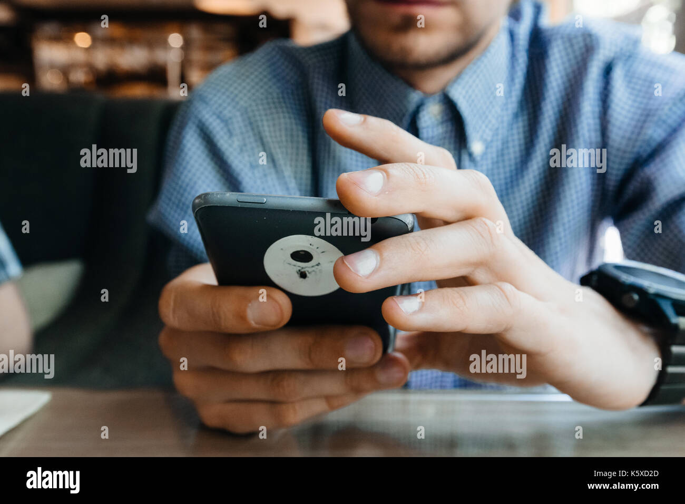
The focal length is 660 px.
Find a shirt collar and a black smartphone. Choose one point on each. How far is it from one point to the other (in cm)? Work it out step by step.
Shirt collar: at (459, 90), depth ≈ 38.3 cm
Black smartphone: at (297, 252), depth ≈ 22.4 cm
Offset in the image plane ≈ 12.6 cm
Depth offset = 38.3 - 22.4 = 15.9 cm
Distance = √(offset in the image plane² + depth offset²) = √(12.6² + 15.9²) = 20.3 cm
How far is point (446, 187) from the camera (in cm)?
22.9
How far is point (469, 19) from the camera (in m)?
0.36
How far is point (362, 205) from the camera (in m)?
0.21
